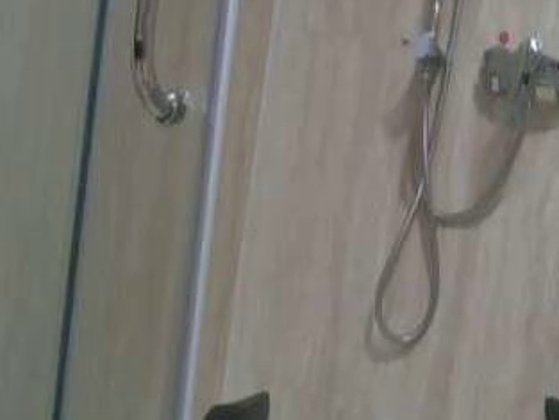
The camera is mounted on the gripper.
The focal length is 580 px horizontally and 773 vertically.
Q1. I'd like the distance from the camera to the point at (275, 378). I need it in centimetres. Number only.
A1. 128.5

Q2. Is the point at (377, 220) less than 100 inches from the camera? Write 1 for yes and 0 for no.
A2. 1

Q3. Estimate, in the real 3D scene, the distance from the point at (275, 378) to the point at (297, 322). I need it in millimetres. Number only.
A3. 105

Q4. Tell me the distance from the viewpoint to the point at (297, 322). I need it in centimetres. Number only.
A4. 126.6

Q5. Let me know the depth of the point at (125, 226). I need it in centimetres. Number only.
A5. 103.2

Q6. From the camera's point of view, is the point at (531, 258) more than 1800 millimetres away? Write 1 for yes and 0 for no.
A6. 0

